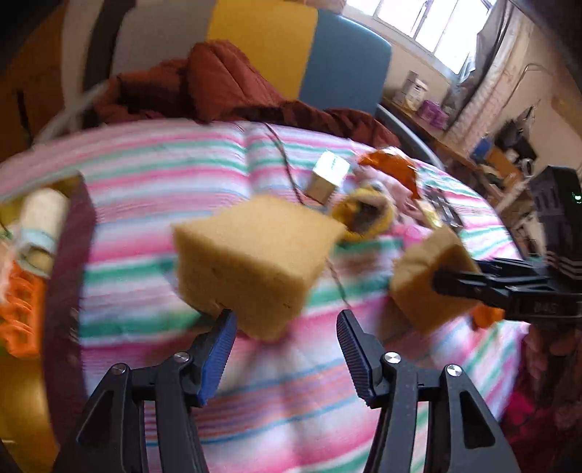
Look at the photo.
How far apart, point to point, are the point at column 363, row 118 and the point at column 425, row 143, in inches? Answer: 23.4in
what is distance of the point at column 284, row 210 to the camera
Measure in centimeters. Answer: 14.4cm
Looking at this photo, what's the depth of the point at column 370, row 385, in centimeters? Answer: 6.6cm
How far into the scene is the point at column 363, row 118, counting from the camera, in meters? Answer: 0.401m
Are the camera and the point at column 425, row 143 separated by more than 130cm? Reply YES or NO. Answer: NO
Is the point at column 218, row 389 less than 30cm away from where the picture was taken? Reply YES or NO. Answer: YES
